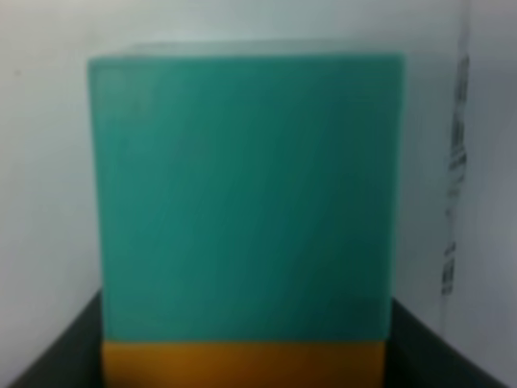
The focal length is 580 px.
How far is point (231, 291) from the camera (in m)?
0.090
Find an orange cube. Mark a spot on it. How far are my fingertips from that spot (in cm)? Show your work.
Where the fingertips would meet: at (223, 304), depth ≈ 12.0 cm
Orange cube: at (243, 364), depth ≈ 9.4 cm
Forward = object depth - fingertip depth = 9.4 - 12.0 = -2.6 cm
Right of the fingertips ≈ 0.3 cm
Down from the fingertips ≈ 0.3 cm
Straight-line distance = √(forward² + right² + down²) = √((-2.6)² + 0.3² + 0.3²) = 2.6 cm
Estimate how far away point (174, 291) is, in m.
0.090
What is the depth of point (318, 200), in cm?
8.7
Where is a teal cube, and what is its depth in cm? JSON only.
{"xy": [247, 196], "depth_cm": 8.6}
